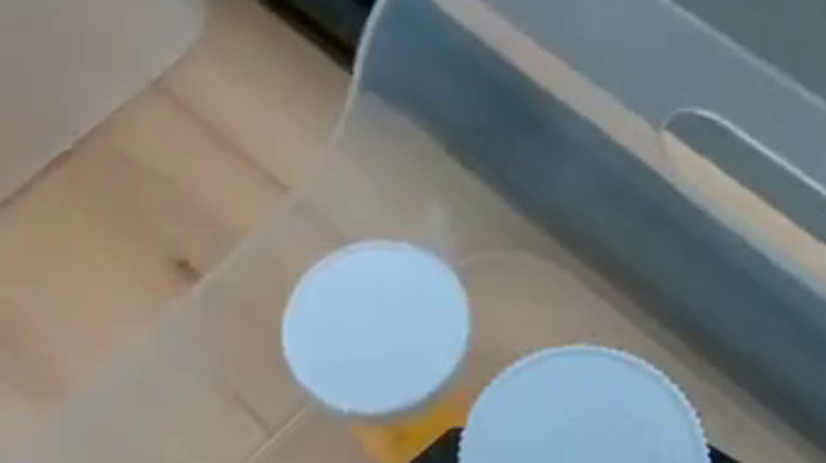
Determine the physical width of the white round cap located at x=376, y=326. Maybe 25 mm.
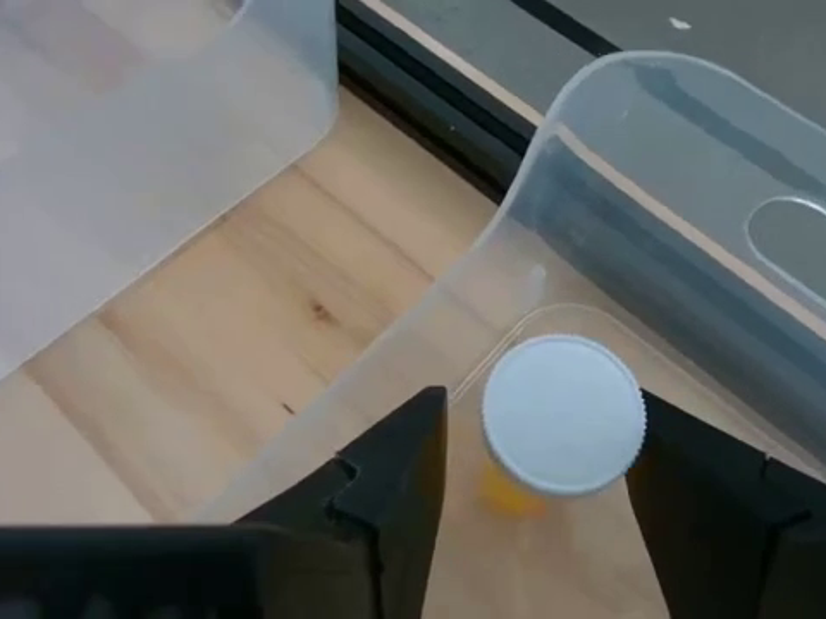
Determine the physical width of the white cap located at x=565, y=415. Maybe 23 mm.
